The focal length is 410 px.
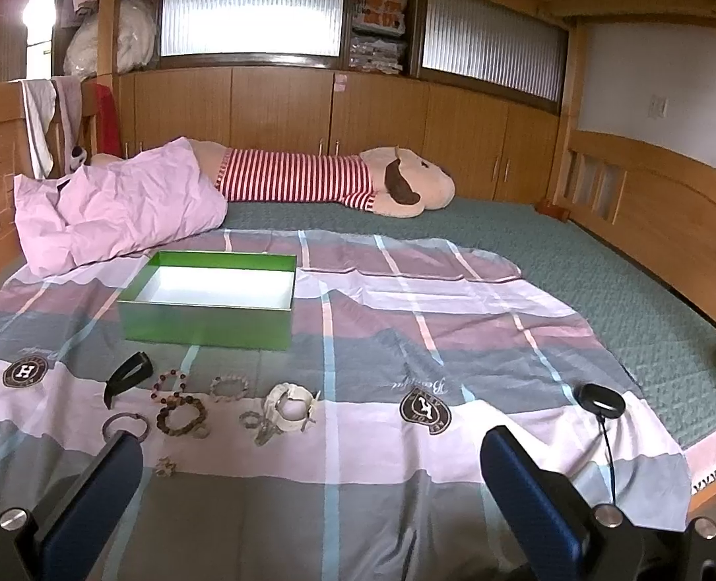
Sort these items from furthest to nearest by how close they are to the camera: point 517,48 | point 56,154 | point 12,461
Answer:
1. point 517,48
2. point 56,154
3. point 12,461

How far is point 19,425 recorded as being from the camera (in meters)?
0.366

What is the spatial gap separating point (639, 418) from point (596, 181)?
4.230 feet

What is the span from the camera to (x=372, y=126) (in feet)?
4.987

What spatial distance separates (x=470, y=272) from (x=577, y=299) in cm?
29.3

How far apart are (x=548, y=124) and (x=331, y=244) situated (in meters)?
1.326

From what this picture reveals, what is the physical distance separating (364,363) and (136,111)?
136.0cm

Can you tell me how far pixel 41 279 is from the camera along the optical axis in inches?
27.48

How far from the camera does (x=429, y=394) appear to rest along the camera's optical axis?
547 millimetres

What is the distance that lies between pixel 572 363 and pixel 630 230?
0.968 metres

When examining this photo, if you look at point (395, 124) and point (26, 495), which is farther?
point (395, 124)

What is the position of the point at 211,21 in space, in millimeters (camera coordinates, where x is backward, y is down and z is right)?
(-1263, -1071, -534)

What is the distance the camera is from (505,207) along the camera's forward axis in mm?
1650

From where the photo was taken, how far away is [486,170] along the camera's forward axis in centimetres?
168.9

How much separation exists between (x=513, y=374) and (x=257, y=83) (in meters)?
1.329

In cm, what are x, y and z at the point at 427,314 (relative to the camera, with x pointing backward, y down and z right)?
(-76.5, 4.4, 13.3)

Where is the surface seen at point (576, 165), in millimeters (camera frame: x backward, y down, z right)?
(-1611, -580, 1010)

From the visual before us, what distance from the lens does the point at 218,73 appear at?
130.7 centimetres

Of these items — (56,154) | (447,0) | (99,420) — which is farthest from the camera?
(447,0)

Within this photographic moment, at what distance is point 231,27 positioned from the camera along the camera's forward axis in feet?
4.248

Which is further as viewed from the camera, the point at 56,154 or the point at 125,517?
the point at 56,154

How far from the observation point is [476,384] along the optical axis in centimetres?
58.5

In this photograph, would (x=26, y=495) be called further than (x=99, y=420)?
No
